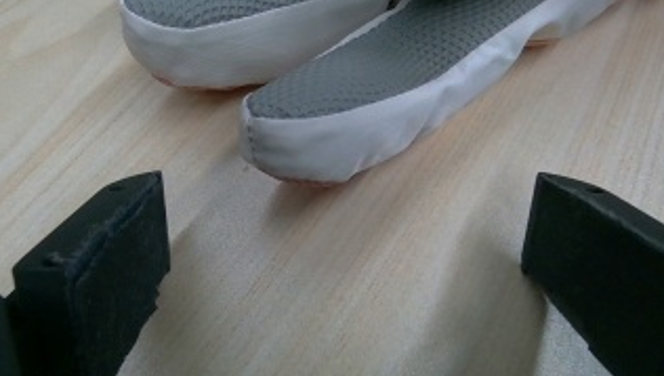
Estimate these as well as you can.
Which lies at a shorter distance from the camera: the point at <131, 307> or the table at pixel <345, 265>?
The point at <131, 307>
Which lies at a shorter distance from the camera: the point at <635, 51> or the point at <480, 28>?
The point at <480, 28>
Tell me how far into the scene the point at <135, 127> sits, measured from the camera. Report lengths in cm. Round it. Spell it out.
Twelve centimetres
Tell me the distance from the viewpoint to the point at <326, 188>. Report lengths in cm. Round it. Spell it out.
Eleven centimetres
Work out how far the point at <425, 314> is from the camera's viewpoint. Report lengths in cm. Round it. Spell it out.
Ten centimetres
Tell me the distance between the point at <635, 51> and the table at pixel <345, 265>. Report lengths in cm. Round it. Spell it out.
Eleven centimetres
Can you estimate how far the point at <326, 188> is from the point at <448, 13>? Report lengths in cm. Round it. Spell it out.
Five centimetres
How far into the scene is the point at <448, 13>, counting from the camera? Report lengths in cm. Round it. Spell it out.
Eleven centimetres
